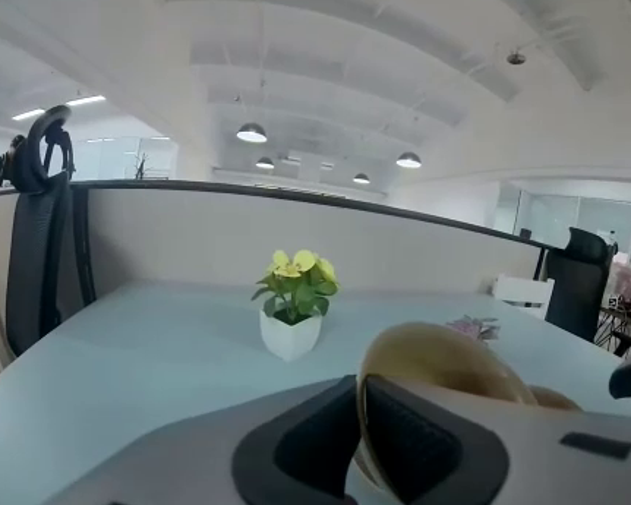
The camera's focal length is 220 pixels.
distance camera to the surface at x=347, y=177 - 580.4 centimeters
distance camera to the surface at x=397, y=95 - 355.1 centimeters
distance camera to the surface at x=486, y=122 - 314.2 centimeters
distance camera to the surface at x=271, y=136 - 538.5 centimeters
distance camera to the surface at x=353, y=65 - 310.7 centimeters
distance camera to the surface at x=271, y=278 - 29.0 centimeters
